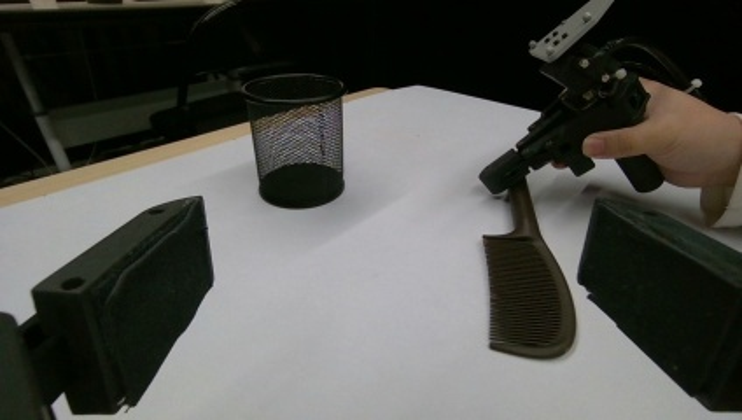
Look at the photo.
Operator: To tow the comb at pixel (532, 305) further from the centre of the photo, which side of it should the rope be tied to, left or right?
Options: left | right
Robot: right
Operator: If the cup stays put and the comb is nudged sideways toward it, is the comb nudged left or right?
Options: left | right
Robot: left
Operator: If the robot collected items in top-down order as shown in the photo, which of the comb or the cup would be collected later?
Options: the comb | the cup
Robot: the comb
